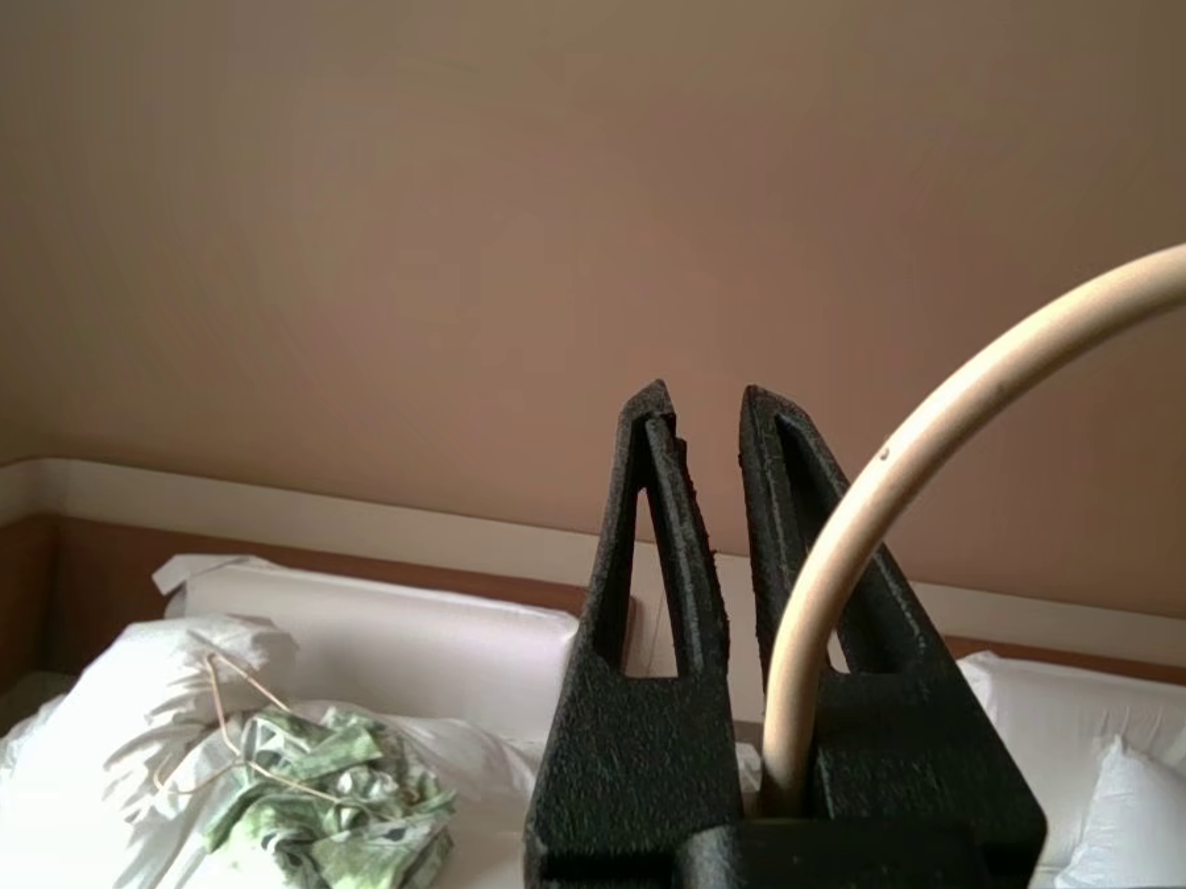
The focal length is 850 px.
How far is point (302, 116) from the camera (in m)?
1.483
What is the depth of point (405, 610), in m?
1.489
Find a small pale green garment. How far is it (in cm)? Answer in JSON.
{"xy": [353, 846], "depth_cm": 91.8}
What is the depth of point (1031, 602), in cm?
187.1
